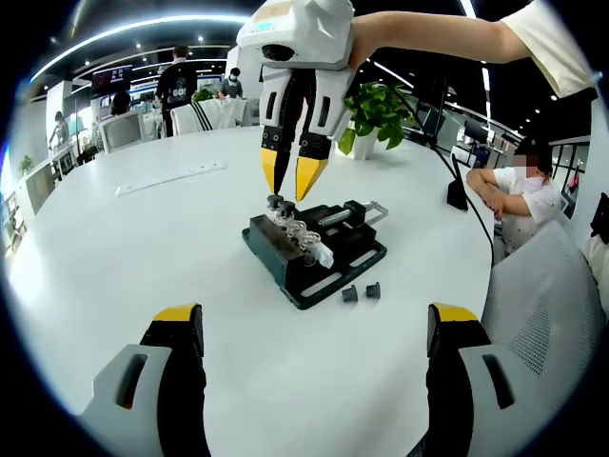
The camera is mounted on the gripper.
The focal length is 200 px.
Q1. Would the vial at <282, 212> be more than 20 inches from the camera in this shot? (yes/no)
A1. No.

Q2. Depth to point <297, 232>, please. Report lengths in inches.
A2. ~8.1 inches.

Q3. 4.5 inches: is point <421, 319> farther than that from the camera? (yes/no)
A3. Yes.

